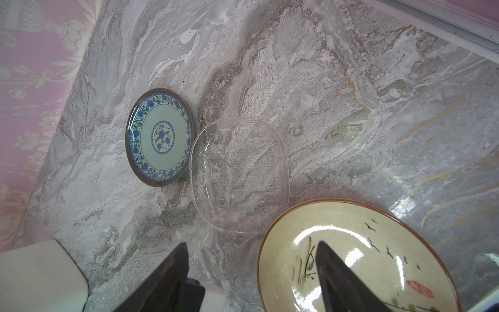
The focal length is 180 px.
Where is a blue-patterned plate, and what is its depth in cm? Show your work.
Pixel: (158, 137)
Edges: (148, 184), (169, 90)
Size in pixels = sqrt((169 - 148)^2 + (184 - 90)^2) = 96 px
Physical size ≈ 15.1 cm
Distance = focal length * physical size / size in pixels = 180 * 15.1 / 96 = 28.3 cm
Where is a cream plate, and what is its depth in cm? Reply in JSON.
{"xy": [388, 256], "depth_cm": 18.1}
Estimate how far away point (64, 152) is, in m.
0.426
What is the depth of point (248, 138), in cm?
24.6
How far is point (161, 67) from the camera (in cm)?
30.9
